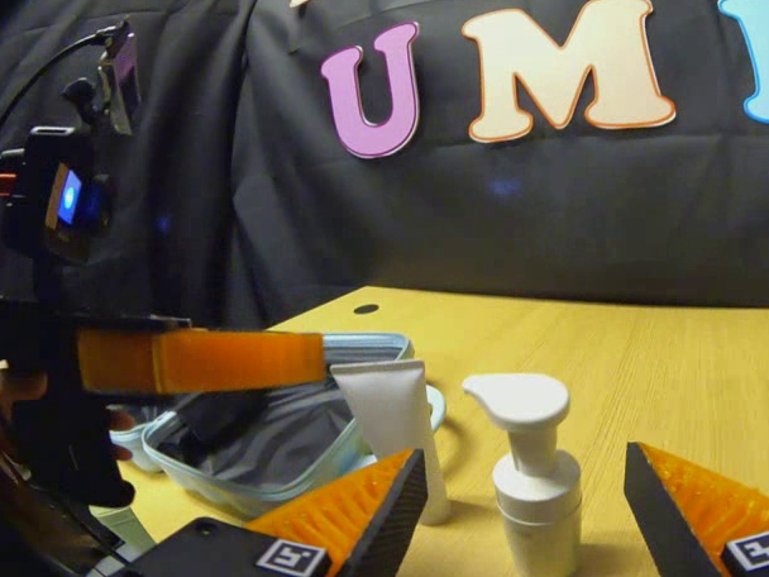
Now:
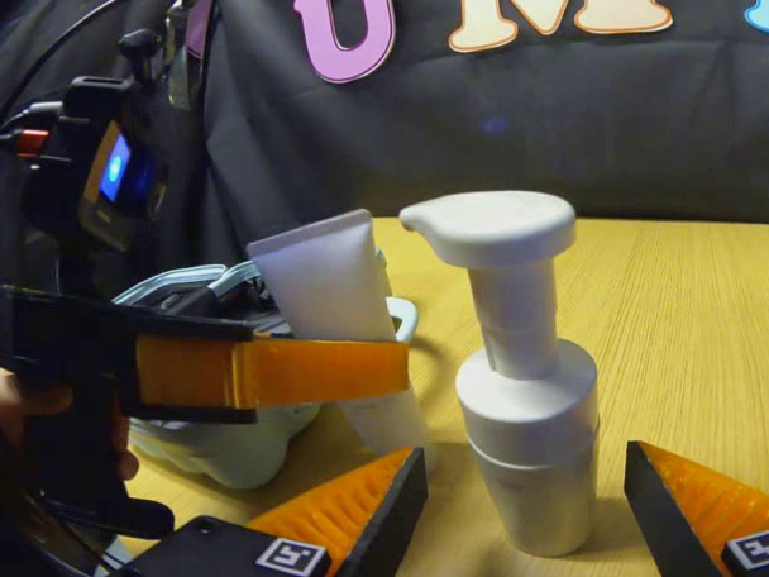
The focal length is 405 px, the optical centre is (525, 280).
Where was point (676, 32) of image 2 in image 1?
[678, 126]
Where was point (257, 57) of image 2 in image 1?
[283, 116]
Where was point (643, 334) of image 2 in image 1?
[631, 419]
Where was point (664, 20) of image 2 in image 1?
[668, 114]
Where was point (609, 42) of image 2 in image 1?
[616, 136]
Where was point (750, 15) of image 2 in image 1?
[749, 105]
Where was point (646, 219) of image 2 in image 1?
[644, 303]
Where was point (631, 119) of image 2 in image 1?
[634, 212]
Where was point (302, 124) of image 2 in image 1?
[328, 193]
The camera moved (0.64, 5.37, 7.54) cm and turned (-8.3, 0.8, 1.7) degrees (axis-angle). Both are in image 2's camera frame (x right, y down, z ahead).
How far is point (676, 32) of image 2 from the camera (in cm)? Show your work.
Same point in image 1: (678, 126)
Lens distortion: too large to triangulate
Depth ≈ 50.0 cm
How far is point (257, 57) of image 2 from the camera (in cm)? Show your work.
Same point in image 1: (283, 116)
Lens distortion: too large to triangulate
Depth ≈ 71.2 cm
